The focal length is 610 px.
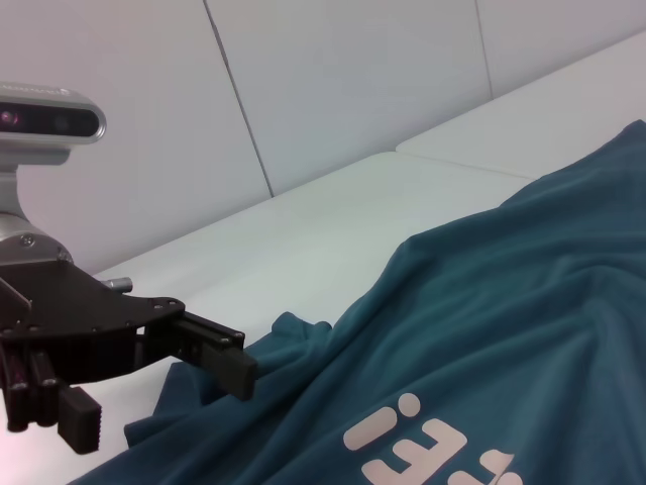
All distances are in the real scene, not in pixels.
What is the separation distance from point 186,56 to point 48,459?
50.3 centimetres

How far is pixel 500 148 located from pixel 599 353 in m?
0.43

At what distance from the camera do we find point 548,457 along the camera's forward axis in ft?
0.95

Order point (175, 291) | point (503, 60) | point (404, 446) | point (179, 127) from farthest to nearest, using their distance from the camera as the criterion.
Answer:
point (503, 60)
point (179, 127)
point (175, 291)
point (404, 446)

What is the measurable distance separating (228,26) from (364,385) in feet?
1.79

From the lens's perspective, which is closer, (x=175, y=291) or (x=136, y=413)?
(x=136, y=413)

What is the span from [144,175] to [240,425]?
48.3cm

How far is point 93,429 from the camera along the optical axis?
23.9 centimetres

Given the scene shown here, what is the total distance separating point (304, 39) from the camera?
808 mm

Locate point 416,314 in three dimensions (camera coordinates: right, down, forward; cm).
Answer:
(6.3, 4.9, 43.8)

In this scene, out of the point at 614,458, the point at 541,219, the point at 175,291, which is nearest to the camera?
the point at 614,458

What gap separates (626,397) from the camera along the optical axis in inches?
11.93

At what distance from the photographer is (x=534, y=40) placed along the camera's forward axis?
3.165 ft

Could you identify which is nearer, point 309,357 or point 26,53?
point 309,357

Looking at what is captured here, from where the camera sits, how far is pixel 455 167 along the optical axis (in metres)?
0.72

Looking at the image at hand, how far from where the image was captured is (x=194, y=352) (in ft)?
1.07

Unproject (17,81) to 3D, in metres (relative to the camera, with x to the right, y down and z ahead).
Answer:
(-0.343, -0.181, 0.681)

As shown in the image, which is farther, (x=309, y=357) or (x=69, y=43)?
(x=69, y=43)

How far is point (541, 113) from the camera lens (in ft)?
2.65

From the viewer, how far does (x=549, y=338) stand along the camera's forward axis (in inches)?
14.57

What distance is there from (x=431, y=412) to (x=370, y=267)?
0.708 ft

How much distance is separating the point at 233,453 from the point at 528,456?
0.531ft

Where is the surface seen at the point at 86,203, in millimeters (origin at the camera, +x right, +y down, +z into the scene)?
(-295, -51, 751)
